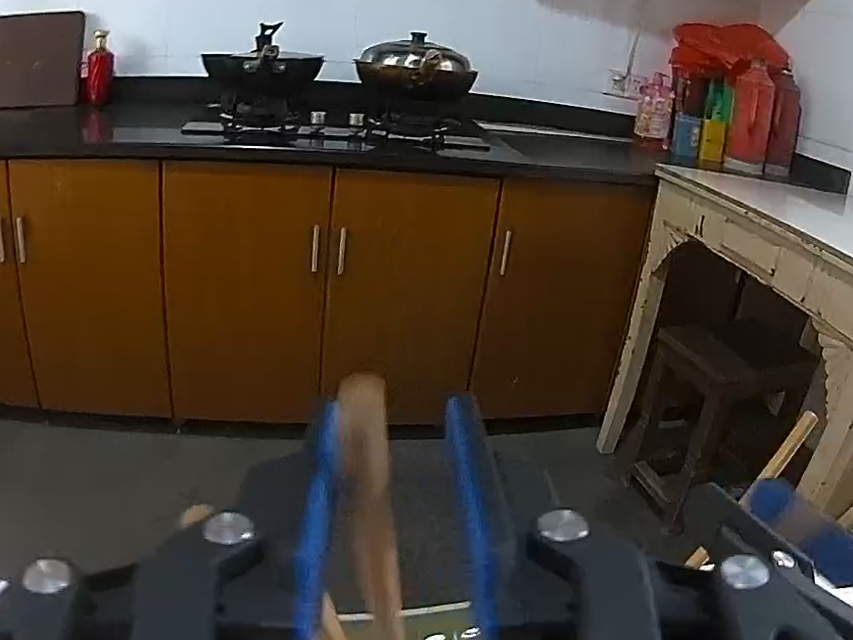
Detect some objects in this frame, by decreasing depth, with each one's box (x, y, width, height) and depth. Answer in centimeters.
1. red plastic bag: [675, 23, 116, 52], 165.8 cm
2. red bottle: [765, 70, 37, 109], 160.0 cm
3. red bottle: [723, 61, 52, 113], 157.4 cm
4. red bottle: [82, 30, 32, 77], 154.2 cm
5. metal pot with lid: [356, 31, 121, 71], 140.6 cm
6. black gas stove: [181, 99, 313, 54], 140.2 cm
7. wooden stool: [631, 320, 189, 199], 114.8 cm

